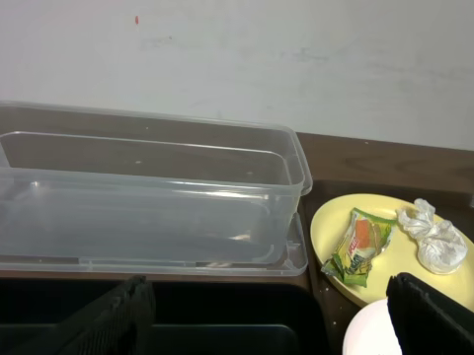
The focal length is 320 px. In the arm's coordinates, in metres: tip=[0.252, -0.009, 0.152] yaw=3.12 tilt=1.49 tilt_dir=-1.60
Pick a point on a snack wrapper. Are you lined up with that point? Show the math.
Snack wrapper: at (363, 243)
Spot straight below the gripper: below the image
Error right in the image ≈ 0.126 m
Error up in the image ≈ 0.200 m
Image right, in the arm's axes = (cos(yaw), sin(yaw)) = (cos(3.12), sin(3.12)) = (-1.000, 0.022)
Image up, in the arm's axes = (-sin(yaw), cos(yaw)) = (-0.022, -1.000)
Move = error right · image right + error up · image up = 0.126 · (-1.000, 0.022) + 0.200 · (-0.022, -1.000) = (-0.130, -0.197) m
New position = tip + move = (0.252, -0.009) + (-0.130, -0.197) = (0.122, -0.206) m
Length of the move = √((-0.130)² + (-0.197)²) = 0.236 m
Lined up (within 0.02 m)? 0.236 ≥ 0.02, so no
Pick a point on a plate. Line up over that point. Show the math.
Plate: at (467, 285)
Spot straight below the gripper: below the image
Error right in the image ≈ 0.222 m
Error up in the image ≈ 0.154 m
Image right, in the arm's axes = (cos(yaw), sin(yaw)) = (cos(3.12), sin(3.12)) = (-1.000, 0.022)
Image up, in the arm's axes = (-sin(yaw), cos(yaw)) = (-0.022, -1.000)
Move = error right · image right + error up · image up = 0.222 · (-1.000, 0.022) + 0.154 · (-0.022, -1.000) = (-0.225, -0.149) m
New position = tip + move = (0.252, -0.009) + (-0.225, -0.149) = (0.027, -0.158) m
Length of the move = √((-0.225)² + (-0.149)²) = 0.270 m
Lined up before moving (within 0.02 m)? 0.270 ≥ 0.02, so no
